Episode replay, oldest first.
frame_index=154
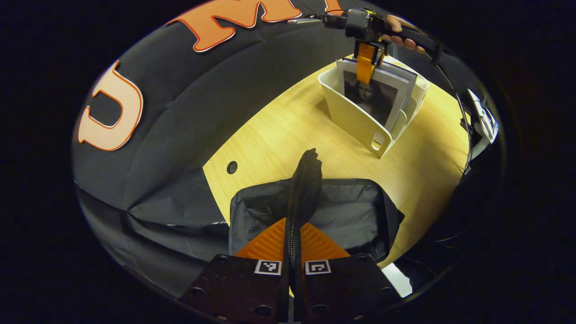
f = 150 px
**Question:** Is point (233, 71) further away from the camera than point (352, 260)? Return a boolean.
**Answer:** true

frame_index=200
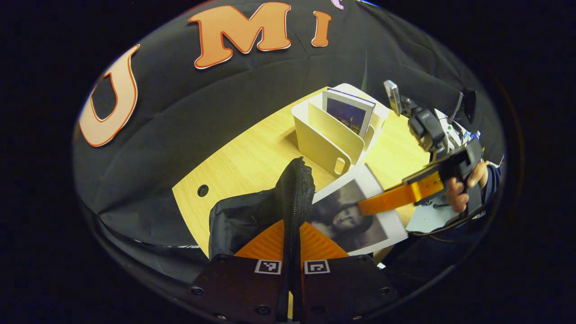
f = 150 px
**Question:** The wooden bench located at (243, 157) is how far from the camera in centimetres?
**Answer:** 56.2 centimeters

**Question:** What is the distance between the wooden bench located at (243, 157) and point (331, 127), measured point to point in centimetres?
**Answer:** 36.2 centimeters

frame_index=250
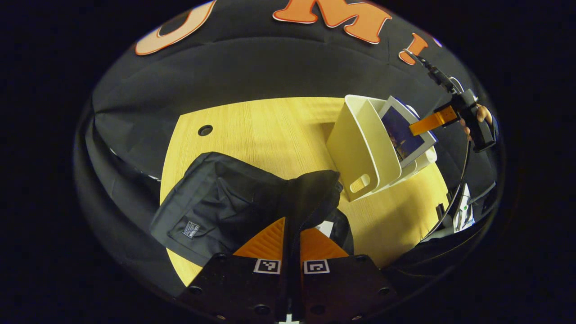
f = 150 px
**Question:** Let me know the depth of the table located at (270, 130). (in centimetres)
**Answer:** 46.4 centimeters

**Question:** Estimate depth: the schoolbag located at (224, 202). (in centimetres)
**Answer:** 28.7 centimeters

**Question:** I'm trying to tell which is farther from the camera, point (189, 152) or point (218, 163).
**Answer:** point (189, 152)

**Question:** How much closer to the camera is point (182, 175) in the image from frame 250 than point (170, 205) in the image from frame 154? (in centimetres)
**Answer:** 24.1 centimeters

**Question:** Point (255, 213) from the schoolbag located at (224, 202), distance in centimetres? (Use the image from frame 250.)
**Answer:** 7.3 centimeters

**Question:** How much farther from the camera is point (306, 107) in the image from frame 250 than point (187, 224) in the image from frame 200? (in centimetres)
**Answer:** 14.7 centimeters

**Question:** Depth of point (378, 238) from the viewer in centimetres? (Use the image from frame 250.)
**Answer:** 30.3 centimeters

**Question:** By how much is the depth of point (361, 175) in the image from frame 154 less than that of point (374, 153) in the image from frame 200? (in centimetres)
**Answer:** 13.5 centimeters

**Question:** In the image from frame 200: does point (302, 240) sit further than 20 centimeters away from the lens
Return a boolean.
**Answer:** false

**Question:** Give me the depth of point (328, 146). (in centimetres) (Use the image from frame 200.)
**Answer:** 37.8 centimeters

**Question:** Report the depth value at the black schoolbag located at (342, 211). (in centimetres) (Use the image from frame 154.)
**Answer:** 32.4 centimeters

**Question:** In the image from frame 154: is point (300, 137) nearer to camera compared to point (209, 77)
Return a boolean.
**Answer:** false

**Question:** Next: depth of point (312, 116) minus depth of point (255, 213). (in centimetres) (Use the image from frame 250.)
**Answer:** 23.2 centimeters

